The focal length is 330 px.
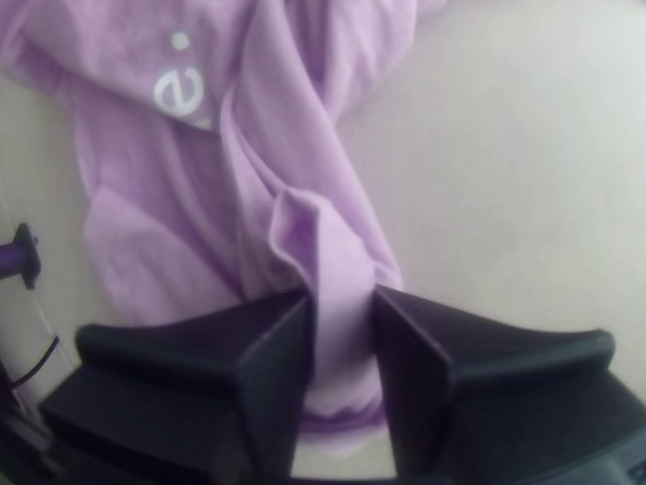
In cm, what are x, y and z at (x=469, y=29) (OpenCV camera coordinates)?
(5.7, -8.3, 10.0)

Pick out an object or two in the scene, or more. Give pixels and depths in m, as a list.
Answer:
- shirt (161,193): 0.135 m

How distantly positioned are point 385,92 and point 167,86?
87mm

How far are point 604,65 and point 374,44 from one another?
106mm

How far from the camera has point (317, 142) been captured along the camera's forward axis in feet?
0.316

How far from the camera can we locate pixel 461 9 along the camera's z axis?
98 mm

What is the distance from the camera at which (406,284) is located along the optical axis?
0.422ft

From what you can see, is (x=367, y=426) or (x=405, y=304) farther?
(x=367, y=426)

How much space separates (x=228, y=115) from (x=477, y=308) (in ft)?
0.397

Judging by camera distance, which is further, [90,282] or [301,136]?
[90,282]

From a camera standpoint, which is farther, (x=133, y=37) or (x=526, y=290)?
(x=526, y=290)

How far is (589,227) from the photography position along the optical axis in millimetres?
104

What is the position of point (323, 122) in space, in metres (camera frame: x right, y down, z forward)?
(0.000, -0.036, 0.094)

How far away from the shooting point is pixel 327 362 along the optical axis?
0.099 m

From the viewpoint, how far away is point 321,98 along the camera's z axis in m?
0.094

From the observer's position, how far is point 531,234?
11.2 cm

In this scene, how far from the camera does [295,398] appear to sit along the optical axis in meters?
0.078

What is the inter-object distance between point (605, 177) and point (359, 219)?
0.355ft
